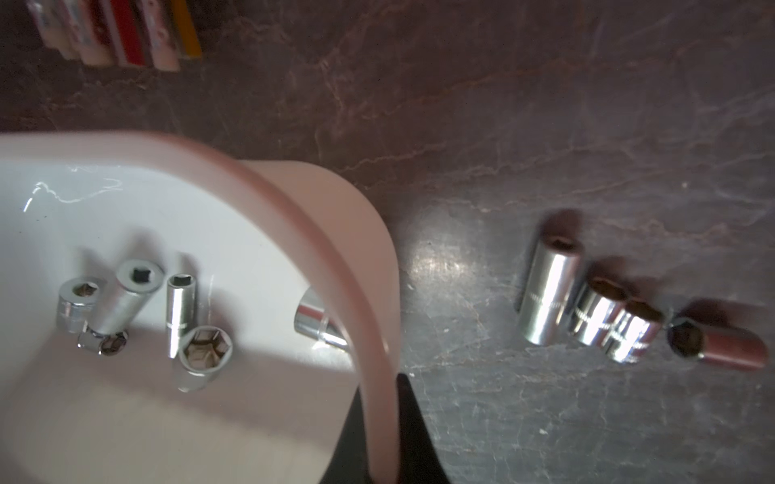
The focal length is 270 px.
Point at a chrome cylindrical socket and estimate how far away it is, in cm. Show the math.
Pixel: (558, 251)
Edge pixels: (529, 341), (564, 237)
Size in the image = √((564 − 529)² + (341 − 237)²) = 110 px
True size ≈ 4.9 cm
Distance = focal length × true size / size in the image = 270 × 4.9 / 110 = 12.0 cm
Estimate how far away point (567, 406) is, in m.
0.169
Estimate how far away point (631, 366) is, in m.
0.147
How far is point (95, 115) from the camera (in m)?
0.130
